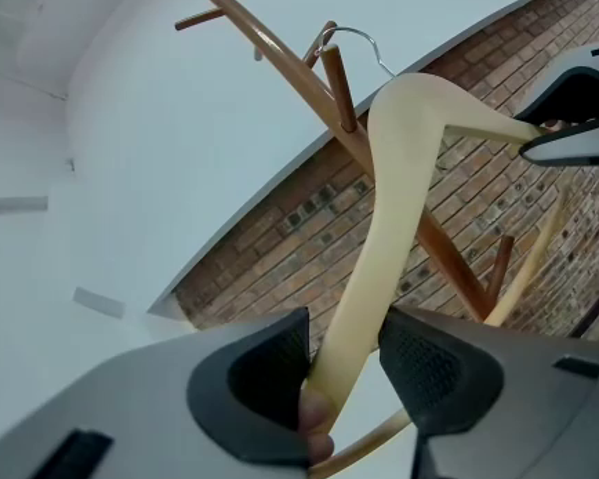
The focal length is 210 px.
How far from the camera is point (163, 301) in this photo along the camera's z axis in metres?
0.902

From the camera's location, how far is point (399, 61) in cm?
38.6

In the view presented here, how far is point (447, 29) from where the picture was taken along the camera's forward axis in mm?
314

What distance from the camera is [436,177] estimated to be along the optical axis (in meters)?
0.530

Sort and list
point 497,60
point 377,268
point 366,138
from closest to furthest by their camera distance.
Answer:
point 377,268 → point 366,138 → point 497,60

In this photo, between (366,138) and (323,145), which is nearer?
(366,138)

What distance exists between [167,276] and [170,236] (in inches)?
6.26

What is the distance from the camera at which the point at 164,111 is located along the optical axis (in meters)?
0.613

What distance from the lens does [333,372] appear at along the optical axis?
8.7 centimetres

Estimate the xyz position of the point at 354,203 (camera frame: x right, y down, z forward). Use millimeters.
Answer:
(168, -111, 623)

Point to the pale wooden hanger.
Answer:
(407, 171)

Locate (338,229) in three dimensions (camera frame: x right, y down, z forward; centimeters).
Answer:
(12.4, -3.0, 65.4)

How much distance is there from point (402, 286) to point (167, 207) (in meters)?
0.834

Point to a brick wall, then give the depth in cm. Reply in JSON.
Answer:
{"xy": [287, 232], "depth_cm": 70.7}

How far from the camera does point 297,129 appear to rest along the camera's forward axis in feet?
1.643

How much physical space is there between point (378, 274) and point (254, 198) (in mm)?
566

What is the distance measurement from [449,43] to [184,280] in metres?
1.325

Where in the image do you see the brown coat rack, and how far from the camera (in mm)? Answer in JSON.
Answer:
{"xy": [282, 53], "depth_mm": 207}

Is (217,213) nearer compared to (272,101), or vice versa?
(272,101)

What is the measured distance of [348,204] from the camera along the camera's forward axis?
2.064 feet
